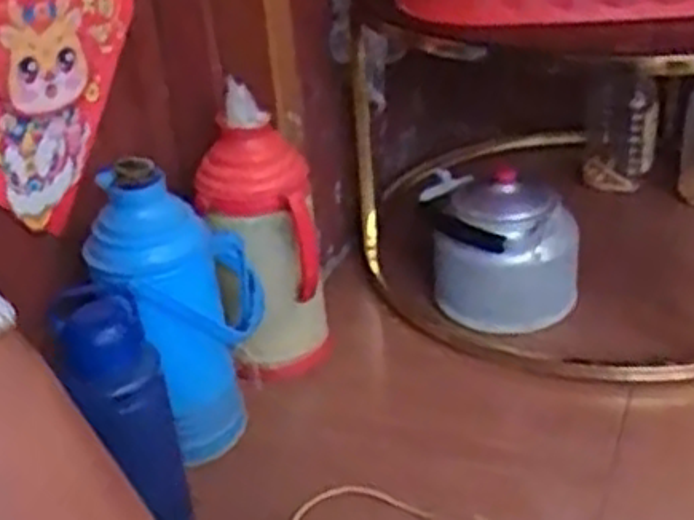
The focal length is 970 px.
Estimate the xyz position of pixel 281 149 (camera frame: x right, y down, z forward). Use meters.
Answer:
(-0.079, -0.134, 1.174)

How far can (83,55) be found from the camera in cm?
110.6

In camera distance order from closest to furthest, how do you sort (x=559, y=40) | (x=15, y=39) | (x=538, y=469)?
(x=15, y=39), (x=559, y=40), (x=538, y=469)

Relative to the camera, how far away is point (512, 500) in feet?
4.112

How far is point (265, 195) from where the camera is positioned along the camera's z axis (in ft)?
3.919

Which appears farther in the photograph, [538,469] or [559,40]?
[538,469]

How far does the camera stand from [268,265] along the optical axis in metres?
1.234

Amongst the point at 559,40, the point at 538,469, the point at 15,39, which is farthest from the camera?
the point at 538,469

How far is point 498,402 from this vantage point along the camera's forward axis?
128.0 cm

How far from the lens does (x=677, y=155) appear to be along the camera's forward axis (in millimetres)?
1571

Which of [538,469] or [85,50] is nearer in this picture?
[85,50]

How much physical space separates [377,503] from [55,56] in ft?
2.028

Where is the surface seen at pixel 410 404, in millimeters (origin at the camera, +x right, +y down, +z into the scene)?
(89, 202, 1356)

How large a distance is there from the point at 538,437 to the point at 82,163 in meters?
0.668

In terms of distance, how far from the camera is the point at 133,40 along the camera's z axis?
1204 millimetres

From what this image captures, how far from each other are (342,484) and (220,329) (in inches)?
9.63

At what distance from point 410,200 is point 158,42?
1.378 feet

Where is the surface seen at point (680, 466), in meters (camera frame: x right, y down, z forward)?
(0.403, 0.250, 1.170)

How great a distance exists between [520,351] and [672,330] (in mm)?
277

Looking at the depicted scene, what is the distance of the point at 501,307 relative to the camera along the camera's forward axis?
54.10 inches

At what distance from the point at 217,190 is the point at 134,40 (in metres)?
0.212

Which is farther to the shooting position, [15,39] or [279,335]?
[279,335]

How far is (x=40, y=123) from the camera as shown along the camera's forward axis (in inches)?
42.34
